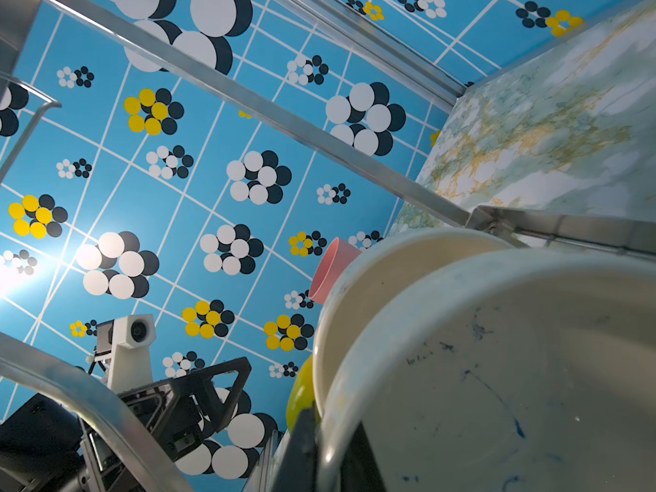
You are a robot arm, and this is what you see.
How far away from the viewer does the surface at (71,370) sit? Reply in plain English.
The surface at (71,370) sits 20.5 centimetres from the camera.
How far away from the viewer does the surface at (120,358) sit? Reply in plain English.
The surface at (120,358) sits 32.6 centimetres from the camera.
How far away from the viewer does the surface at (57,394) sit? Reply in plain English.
The surface at (57,394) sits 19.2 centimetres from the camera.
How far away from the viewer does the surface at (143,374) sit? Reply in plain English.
The surface at (143,374) sits 34.3 centimetres from the camera.
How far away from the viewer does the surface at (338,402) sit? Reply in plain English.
The surface at (338,402) sits 7.6 centimetres from the camera.
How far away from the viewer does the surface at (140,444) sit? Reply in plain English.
The surface at (140,444) sits 20.8 centimetres from the camera.
